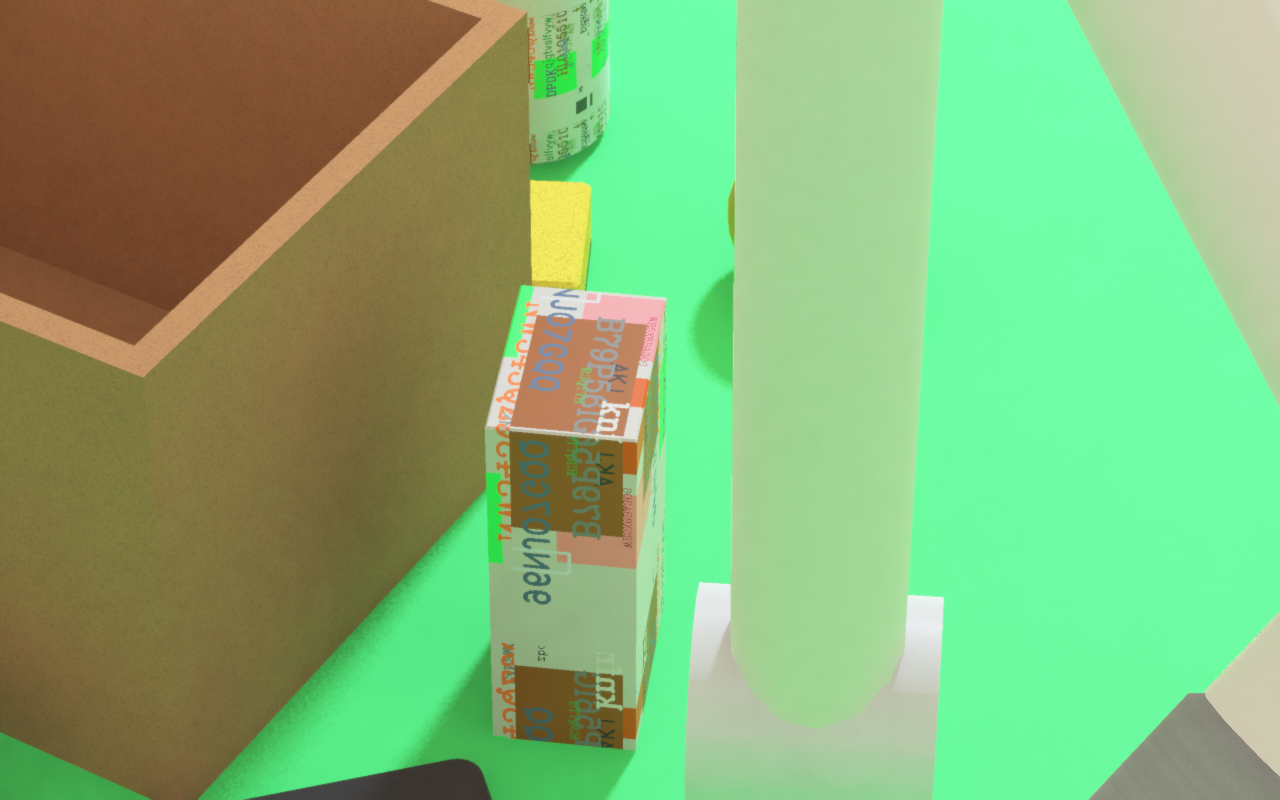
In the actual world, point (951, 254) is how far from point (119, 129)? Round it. 38 cm
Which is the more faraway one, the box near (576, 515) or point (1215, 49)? The box near (576, 515)
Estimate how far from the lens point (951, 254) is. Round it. 192 cm
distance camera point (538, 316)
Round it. 162 cm
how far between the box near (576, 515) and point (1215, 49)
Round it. 64 cm
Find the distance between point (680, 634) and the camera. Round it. 173 cm
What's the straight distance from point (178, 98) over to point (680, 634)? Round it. 31 cm
